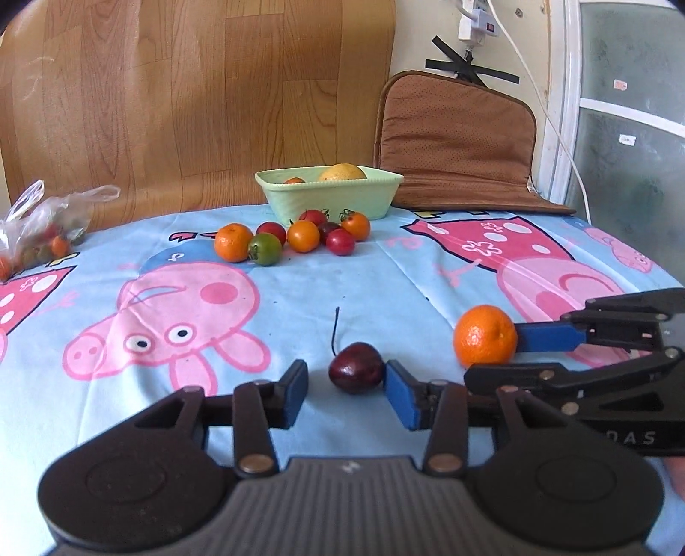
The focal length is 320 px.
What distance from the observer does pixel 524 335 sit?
0.17 m

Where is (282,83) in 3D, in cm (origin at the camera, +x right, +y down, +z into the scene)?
(-10.6, -33.1, 41.3)

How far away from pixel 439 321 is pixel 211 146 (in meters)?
0.45

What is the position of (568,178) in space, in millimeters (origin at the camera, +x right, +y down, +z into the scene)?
(497, -264, 566)

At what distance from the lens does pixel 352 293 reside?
0.24 meters

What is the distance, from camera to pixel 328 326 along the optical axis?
0.672 ft

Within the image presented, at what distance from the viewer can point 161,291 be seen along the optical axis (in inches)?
9.23

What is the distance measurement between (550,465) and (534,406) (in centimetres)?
3.3

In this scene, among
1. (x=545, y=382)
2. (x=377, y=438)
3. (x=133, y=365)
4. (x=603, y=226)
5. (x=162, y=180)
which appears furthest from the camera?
(x=603, y=226)

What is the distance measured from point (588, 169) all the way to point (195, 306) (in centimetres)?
76.2

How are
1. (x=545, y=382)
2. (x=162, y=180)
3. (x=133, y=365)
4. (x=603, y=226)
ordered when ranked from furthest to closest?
(x=603, y=226) → (x=162, y=180) → (x=133, y=365) → (x=545, y=382)

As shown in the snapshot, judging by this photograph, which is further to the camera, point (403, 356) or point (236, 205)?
point (236, 205)

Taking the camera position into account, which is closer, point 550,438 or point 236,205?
point 550,438

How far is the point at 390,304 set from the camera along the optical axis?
0.23 metres

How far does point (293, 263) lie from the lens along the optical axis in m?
0.28

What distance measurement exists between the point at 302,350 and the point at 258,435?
11.5 centimetres

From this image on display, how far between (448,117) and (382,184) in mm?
281

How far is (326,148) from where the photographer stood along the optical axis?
0.51m

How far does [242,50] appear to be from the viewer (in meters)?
0.36

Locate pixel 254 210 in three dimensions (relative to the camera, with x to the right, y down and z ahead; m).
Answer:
(-0.139, -0.121, 0.435)

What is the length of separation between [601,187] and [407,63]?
18.69 inches

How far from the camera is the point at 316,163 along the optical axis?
51.8 cm
